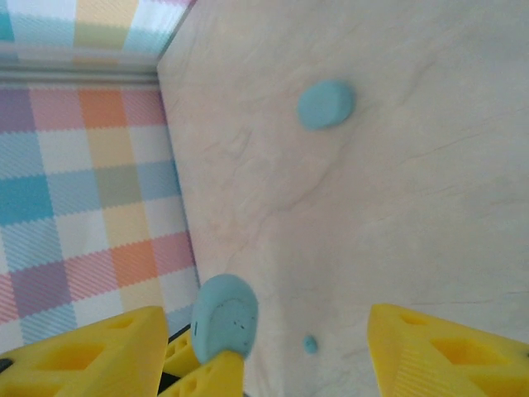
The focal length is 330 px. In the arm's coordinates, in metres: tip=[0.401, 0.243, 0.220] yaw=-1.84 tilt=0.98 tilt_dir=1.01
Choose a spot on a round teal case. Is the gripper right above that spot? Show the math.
Round teal case: at (225, 308)
Spot straight below the gripper: (527, 210)
Error right in the image: about -0.087 m
Error up in the image: about -0.049 m
Image right, in the arm's axes = (cos(yaw), sin(yaw)) = (cos(-1.84), sin(-1.84)) = (-0.266, -0.964)
Image up, in the arm's axes = (-sin(yaw), cos(yaw)) = (0.964, -0.266)
Move = error right * image right + error up * image up = -0.087 * (-0.266, -0.964) + (-0.049) * (0.964, -0.266) = (-0.024, 0.097) m
Target = tip + move = (0.401, 0.243) + (-0.024, 0.097) = (0.377, 0.340) m
Length of the move = sqrt((-0.024)^2 + 0.097^2) = 0.100 m
Lined up (within 0.02 m)? 0.100 >= 0.02, so no
